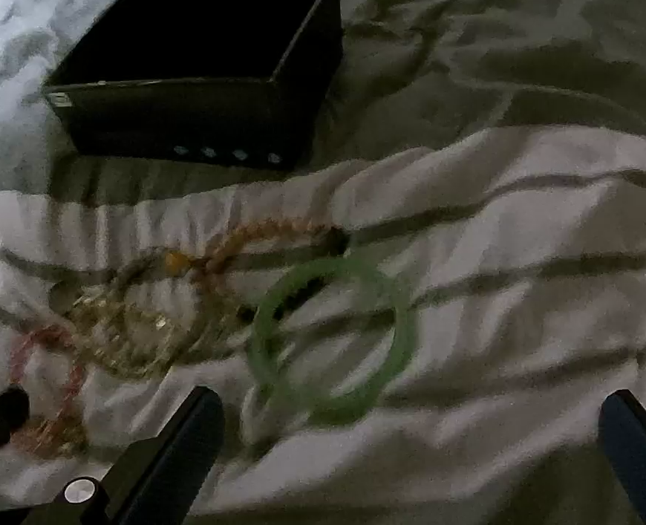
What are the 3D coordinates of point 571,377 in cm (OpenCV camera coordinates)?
(10.6, 5.1, 17.4)

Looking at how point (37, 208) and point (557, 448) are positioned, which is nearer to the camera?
point (557, 448)

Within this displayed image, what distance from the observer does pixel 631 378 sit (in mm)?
168

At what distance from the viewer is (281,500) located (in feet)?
0.546

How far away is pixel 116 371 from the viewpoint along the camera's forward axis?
22.0cm

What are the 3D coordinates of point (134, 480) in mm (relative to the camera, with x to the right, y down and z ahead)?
(-38, 41, 76)

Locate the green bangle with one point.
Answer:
(333, 339)

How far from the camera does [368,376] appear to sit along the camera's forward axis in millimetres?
192

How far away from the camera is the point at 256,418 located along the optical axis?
7.80 inches

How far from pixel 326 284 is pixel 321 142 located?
0.287 ft

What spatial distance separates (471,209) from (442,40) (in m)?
0.139

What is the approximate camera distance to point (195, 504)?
172 millimetres

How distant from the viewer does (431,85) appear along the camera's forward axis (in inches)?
10.36

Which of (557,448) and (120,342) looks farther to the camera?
(120,342)

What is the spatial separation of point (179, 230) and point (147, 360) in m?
0.073

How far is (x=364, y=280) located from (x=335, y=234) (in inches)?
1.17

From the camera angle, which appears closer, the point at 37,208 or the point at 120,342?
the point at 120,342

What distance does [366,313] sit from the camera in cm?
20.9
